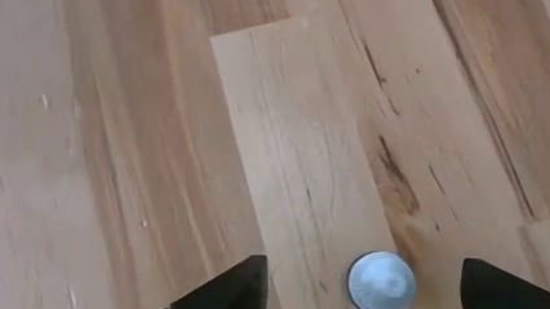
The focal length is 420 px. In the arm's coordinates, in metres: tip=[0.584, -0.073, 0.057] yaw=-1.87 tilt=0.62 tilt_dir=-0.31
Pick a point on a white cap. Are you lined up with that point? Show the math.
White cap: pixel (380, 282)
Where the gripper would land if it went straight down: (373, 279)
Gap right in the image: about 0.001 m
Gap up in the image: about -0.001 m
Image right, in the arm's axes = (cos(yaw), sin(yaw)) = (cos(-1.87), sin(-1.87)) = (-0.295, -0.956)
Image up, in the arm's axes = (-sin(yaw), cos(yaw)) = (0.956, -0.295)
Move = gap right * image right + gap up * image up = 0.001 * (-0.295, -0.956) + (-0.001) * (0.956, -0.295) = (-0.001, -0.001) m
Goal = tip + move = (0.584, -0.073) + (-0.001, -0.001) = (0.583, -0.074) m
Distance to move = sqrt((-0.001)^2 + (-0.001)^2) = 0.001 m
Lined up (within 0.02 m)? 0.001 < 0.02, so yes
